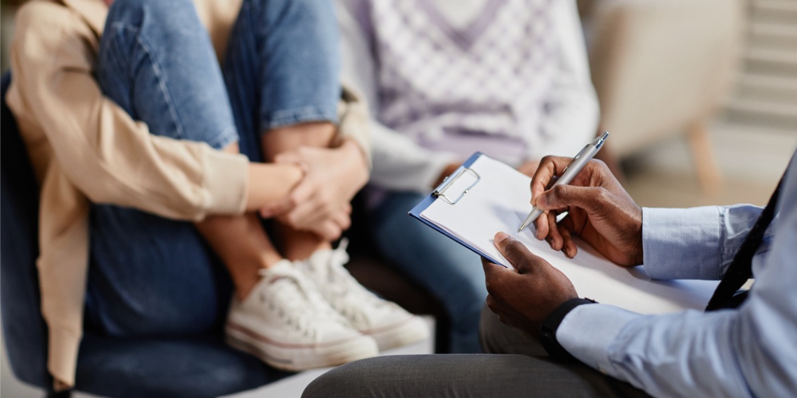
Question: In terms of depth, which comes first from the camera: the silver ballpoint pen at pixel (x=570, y=172) or the spot at (x=344, y=132)?
Answer: silver ballpoint pen at pixel (x=570, y=172)

Question: What's the distance to the clipboard at pixel (x=507, y=209) from the camera position (cm)? Round it. Digits only.
Answer: 108

Question: The spot at (x=294, y=55) and the spot at (x=764, y=320): which of them is farther from the lens?
Answer: spot at (x=294, y=55)

